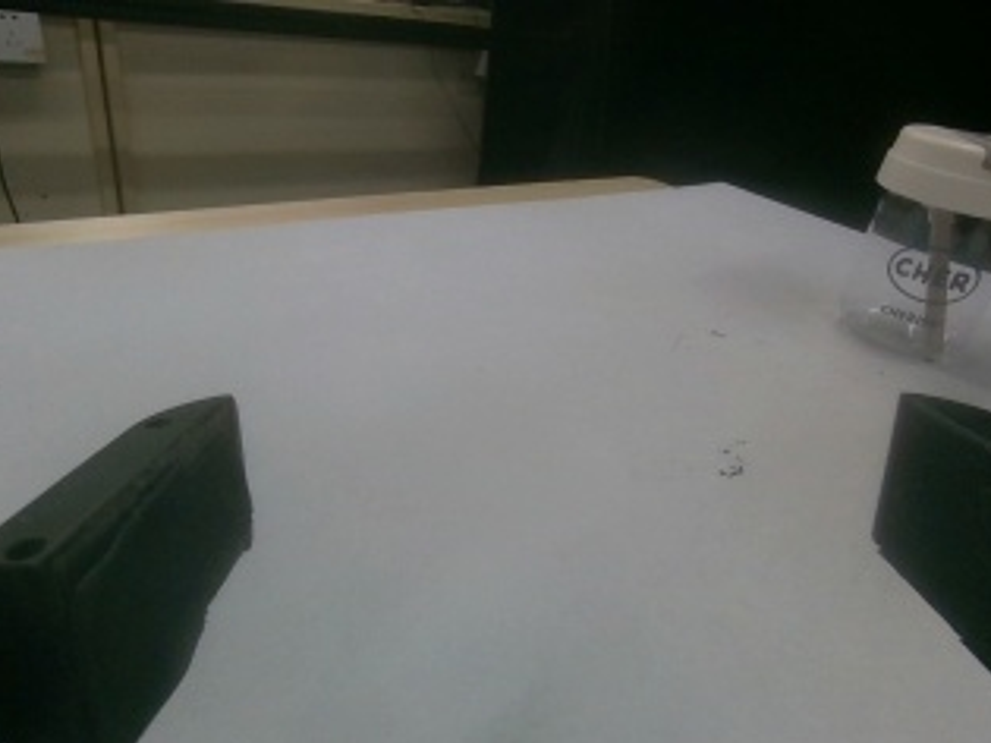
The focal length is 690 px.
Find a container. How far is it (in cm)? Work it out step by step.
Position in the image: (973, 184)
Opposite edges: (915, 353), (986, 138)
Size in pixels = √((986 - 915)² + (353 - 138)²) = 226 px
True size ≈ 11.6 cm
Depth = focal length · true size / size in pixels = 690 · 11.6 / 226 = 35.4 cm
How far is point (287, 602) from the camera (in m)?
0.188
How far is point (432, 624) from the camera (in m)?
0.187
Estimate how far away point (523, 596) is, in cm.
20.0
